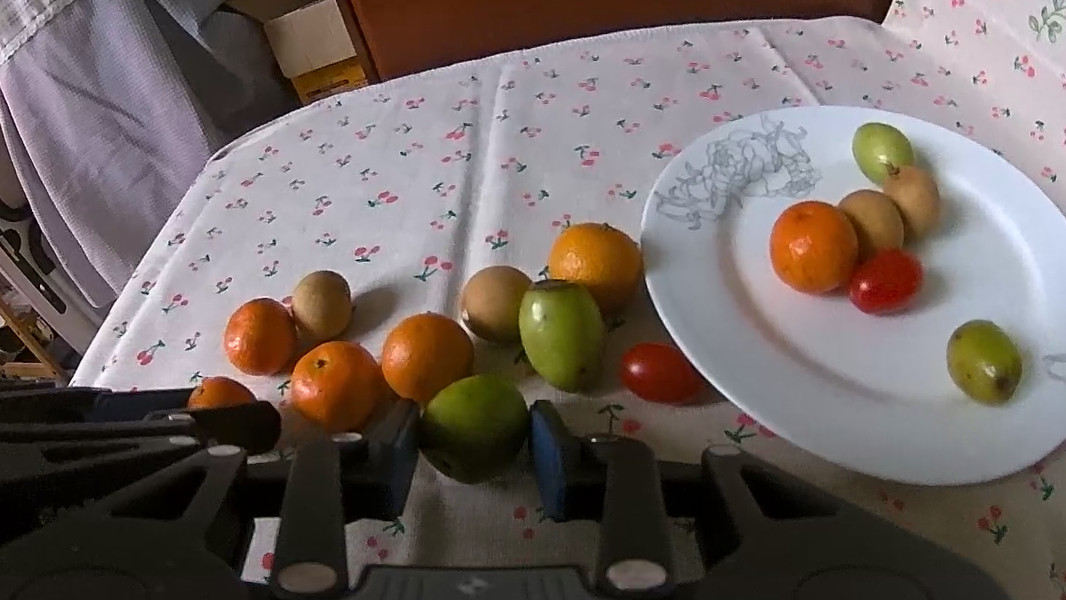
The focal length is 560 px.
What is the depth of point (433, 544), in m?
0.15
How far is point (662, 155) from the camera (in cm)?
26.6
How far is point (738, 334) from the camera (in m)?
0.17
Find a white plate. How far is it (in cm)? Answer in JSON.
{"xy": [816, 415], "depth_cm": 13.6}
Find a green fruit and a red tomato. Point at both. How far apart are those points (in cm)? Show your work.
Green fruit: at (473, 438), depth ≈ 13.5 cm
Red tomato: at (659, 371), depth ≈ 16.2 cm
Difference across the image ≈ 5.8 cm
Depth difference = 16.2 − 13.5 = 2.7 cm
Total distance = √(difference across the image² + depth difference²) = √(5.8² + 2.7²) = 6.4 cm
